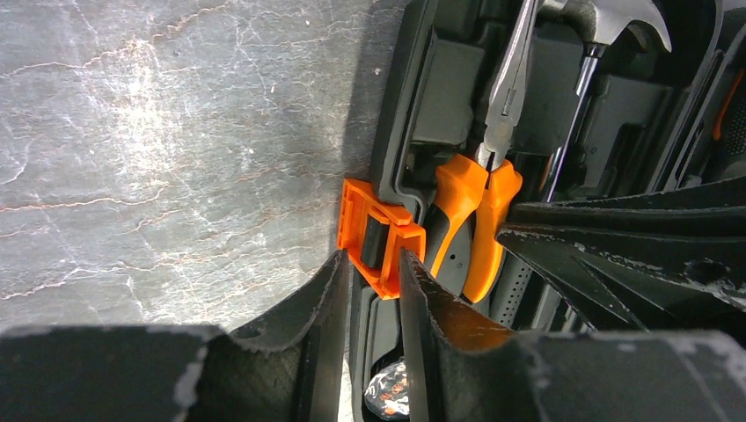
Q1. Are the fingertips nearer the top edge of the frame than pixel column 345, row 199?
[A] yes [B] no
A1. [B] no

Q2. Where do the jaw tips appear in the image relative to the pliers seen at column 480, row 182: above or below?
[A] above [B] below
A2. [B] below

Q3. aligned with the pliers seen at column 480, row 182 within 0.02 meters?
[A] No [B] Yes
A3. [A] No

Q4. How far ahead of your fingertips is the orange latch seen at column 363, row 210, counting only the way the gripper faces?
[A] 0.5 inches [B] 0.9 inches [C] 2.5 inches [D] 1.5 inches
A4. [B] 0.9 inches

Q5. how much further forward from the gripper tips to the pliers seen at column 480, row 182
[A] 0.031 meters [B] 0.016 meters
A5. [A] 0.031 meters

